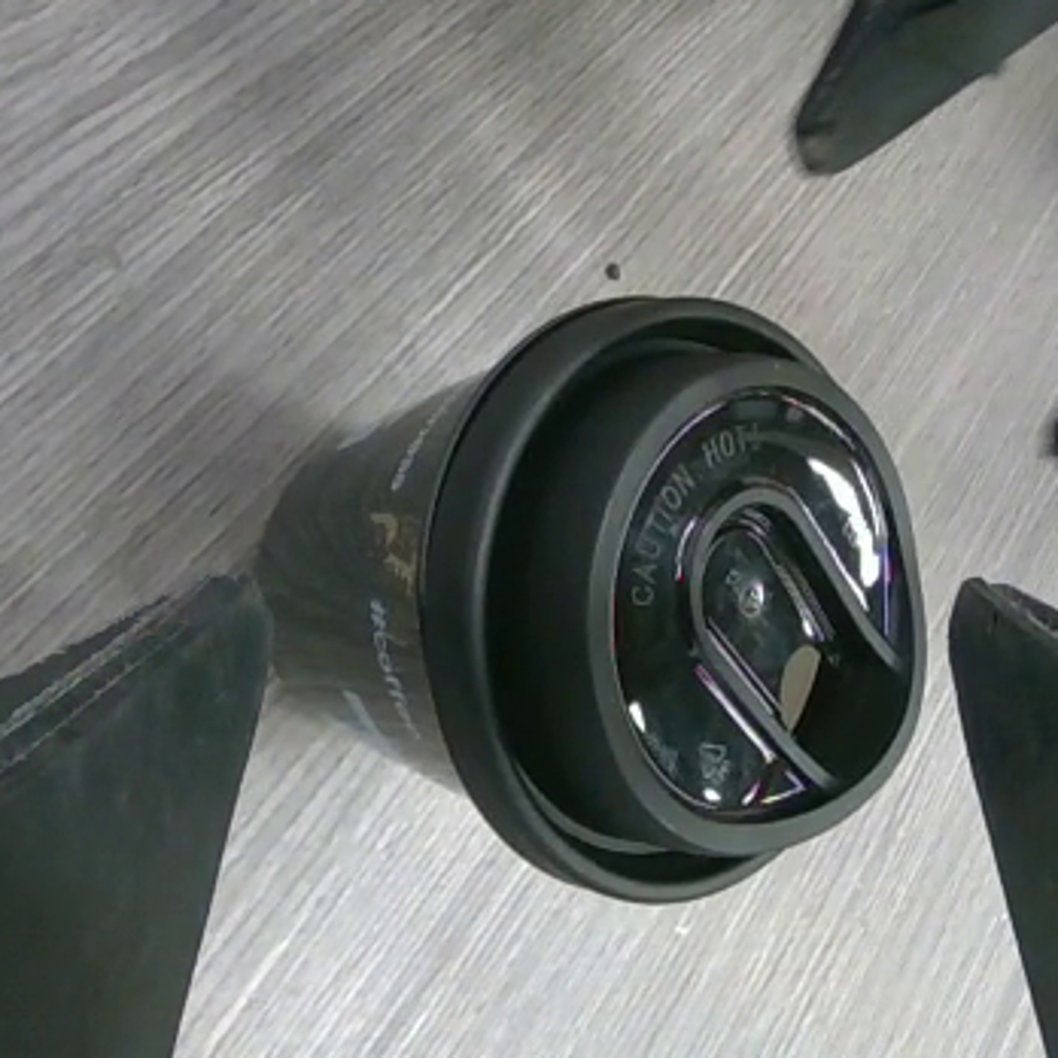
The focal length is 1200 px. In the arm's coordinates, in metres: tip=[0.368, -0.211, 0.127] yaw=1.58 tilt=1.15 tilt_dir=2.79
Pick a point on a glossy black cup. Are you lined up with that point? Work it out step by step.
Glossy black cup: pixel (606, 585)
Spot straight below the gripper: (605, 599)
Offset right in the picture ≈ 0.000 m
Offset up in the picture ≈ 0.002 m
Picture right, in the arm's axes = (cos(yaw), sin(yaw)) = (cos(1.58), sin(1.58)) = (-0.009, 1.000)
Picture up, in the arm's axes = (-sin(yaw), cos(yaw)) = (-1.000, -0.009)
Move = offset right * picture right + offset up * picture up = 0.000 * (-0.009, 1.000) + 0.002 * (-1.000, -0.009) = (-0.002, 0.000) m
New position = tip + move = (0.368, -0.211) + (-0.002, 0.000) = (0.366, -0.211) m
Distance to move = sqrt((-0.002)^2 + 0.000^2) = 0.002 m
Lined up (within 0.02 m)? 0.002 < 0.02, so yes
